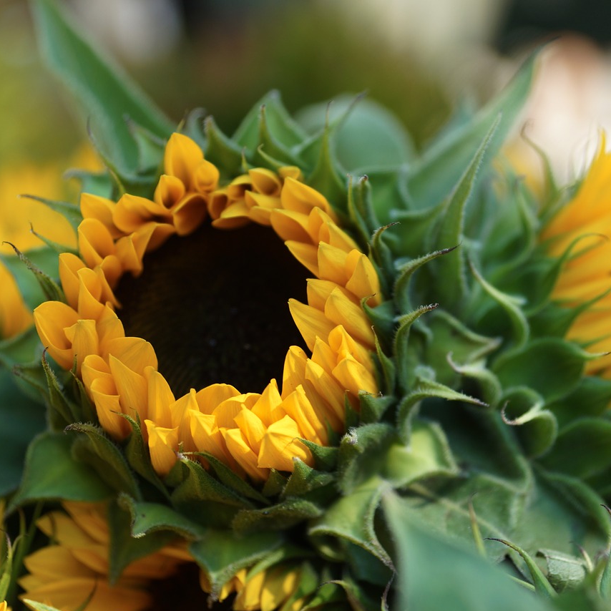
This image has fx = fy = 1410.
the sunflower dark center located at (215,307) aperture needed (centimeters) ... 5.8
